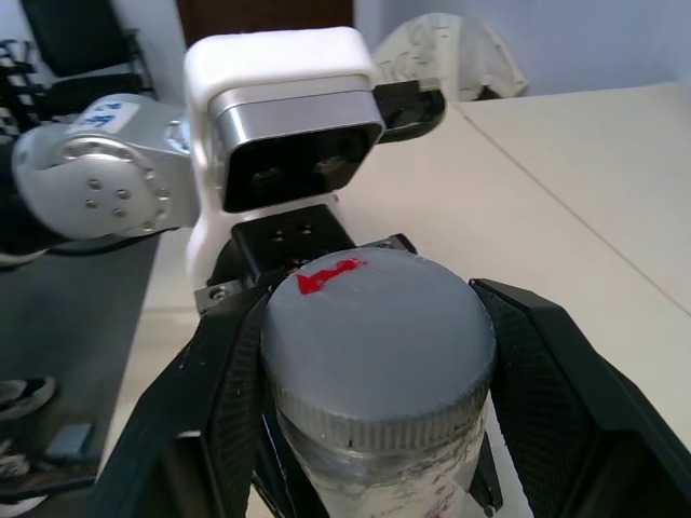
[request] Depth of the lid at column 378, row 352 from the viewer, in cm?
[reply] Close to 8.1 centimetres.
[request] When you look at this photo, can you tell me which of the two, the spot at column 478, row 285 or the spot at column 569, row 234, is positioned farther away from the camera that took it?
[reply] The spot at column 569, row 234 is more distant.
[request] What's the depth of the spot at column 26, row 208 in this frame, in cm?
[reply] Close to 20.9 centimetres.
